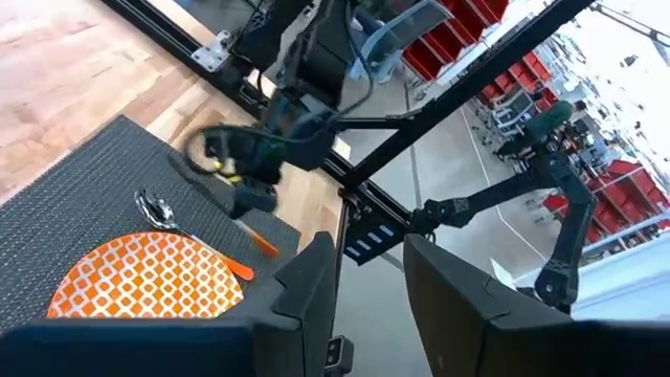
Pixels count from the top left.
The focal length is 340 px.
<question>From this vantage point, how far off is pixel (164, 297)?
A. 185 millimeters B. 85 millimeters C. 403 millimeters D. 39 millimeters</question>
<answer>C</answer>
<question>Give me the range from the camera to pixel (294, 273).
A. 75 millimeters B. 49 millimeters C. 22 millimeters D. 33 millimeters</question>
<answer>A</answer>
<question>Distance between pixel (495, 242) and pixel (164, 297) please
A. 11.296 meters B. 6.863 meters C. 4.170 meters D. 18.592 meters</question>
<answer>C</answer>
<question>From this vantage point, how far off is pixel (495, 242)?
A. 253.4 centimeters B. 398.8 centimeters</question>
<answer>B</answer>
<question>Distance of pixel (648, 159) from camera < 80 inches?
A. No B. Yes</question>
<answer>A</answer>
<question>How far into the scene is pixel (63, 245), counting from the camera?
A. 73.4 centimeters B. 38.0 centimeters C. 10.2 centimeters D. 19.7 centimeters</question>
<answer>B</answer>
